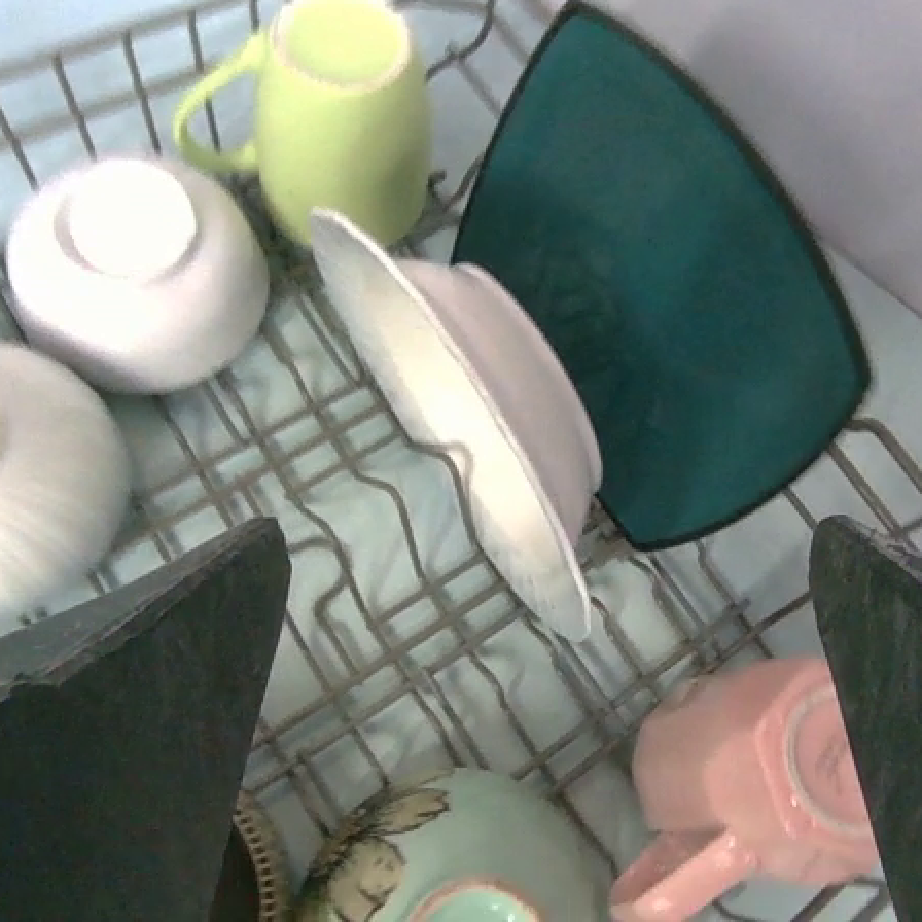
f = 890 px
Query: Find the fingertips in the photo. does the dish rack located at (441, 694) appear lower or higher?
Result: The dish rack located at (441, 694) is lower in the photo.
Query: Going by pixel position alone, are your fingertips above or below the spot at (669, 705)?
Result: The fingertips appear above the spot at (669, 705) in the picture.
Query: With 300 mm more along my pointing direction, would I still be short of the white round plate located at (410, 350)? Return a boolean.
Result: false
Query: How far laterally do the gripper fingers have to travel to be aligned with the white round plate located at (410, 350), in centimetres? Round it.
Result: Just about 6 cm to the left.
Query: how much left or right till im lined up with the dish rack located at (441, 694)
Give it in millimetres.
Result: 44 mm to the left, approximately.
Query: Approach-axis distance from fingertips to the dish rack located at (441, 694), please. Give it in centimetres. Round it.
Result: 7 cm or so.
